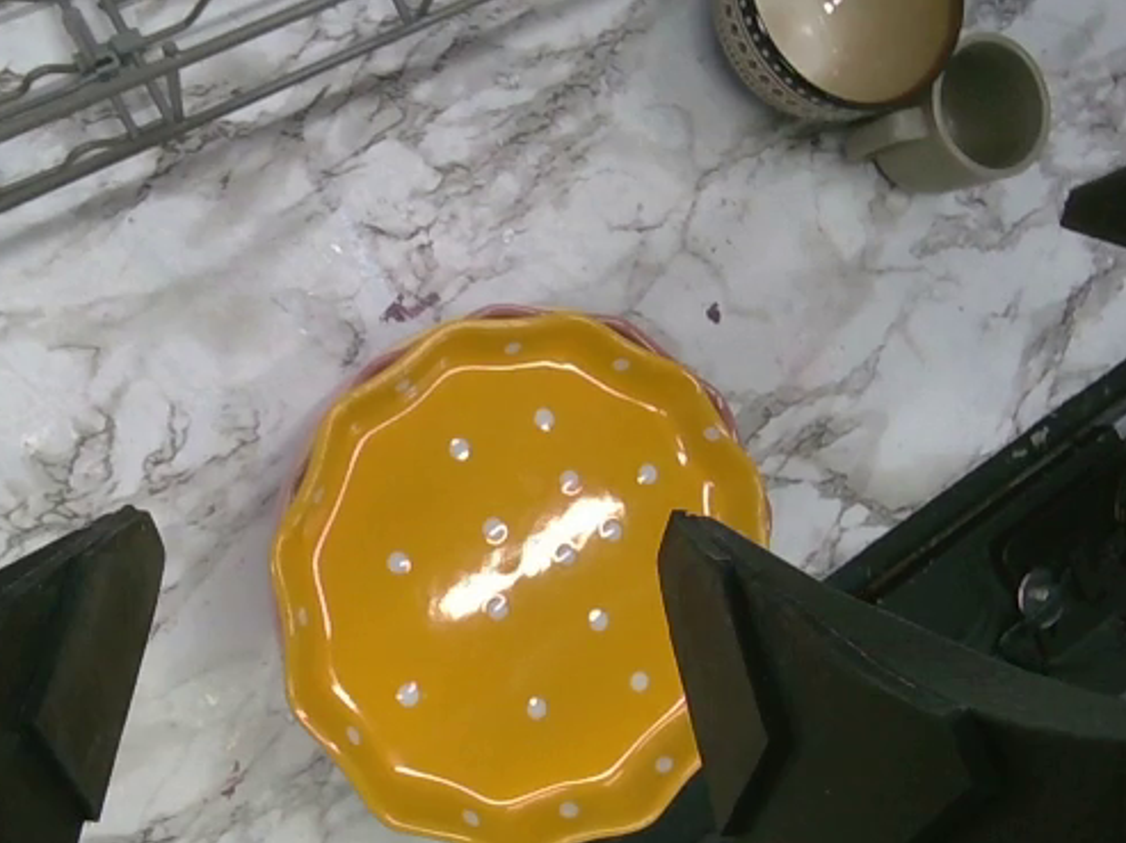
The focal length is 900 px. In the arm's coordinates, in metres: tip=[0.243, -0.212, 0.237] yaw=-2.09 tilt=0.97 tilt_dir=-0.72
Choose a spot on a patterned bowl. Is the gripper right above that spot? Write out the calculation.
Patterned bowl: pixel (478, 656)
Where the gripper would land: (292, 508)
Offset right in the picture ≈ 0.071 m
Offset up in the picture ≈ -0.055 m
Picture right, in the arm's axes = (cos(yaw), sin(yaw)) = (cos(-2.09), sin(-2.09)) = (-0.496, -0.868)
Picture up, in the arm's axes = (-sin(yaw), cos(yaw)) = (0.868, -0.496)
Move = offset right × picture right + offset up × picture up = 0.071 × (-0.496, -0.868) + (-0.055) × (0.868, -0.496) = (-0.083, -0.034) m
Goal = tip + move = (0.243, -0.212) + (-0.083, -0.034) = (0.160, -0.246) m
Distance to move = √((-0.083)² + (-0.034)²) = 0.090 m
Lined up (within 0.02 m)? 0.090 ≥ 0.02, so no
